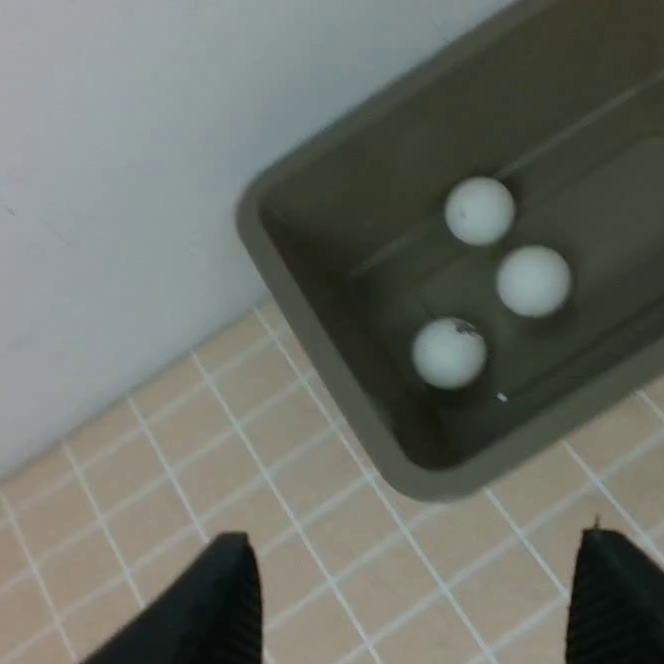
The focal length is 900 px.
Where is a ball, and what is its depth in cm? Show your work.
Location: (481, 200)
Endpoints: (455, 236), (504, 186)
Apparent span = √((504 - 455)² + (236 - 186)²) = 70 px
Real span ≈ 3.9 cm
Distance from the camera = focal length × real span / apparent span = 900 × 3.9 / 70 = 50.1 cm
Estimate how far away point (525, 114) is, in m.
0.532
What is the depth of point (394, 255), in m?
0.552
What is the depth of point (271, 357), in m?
0.550
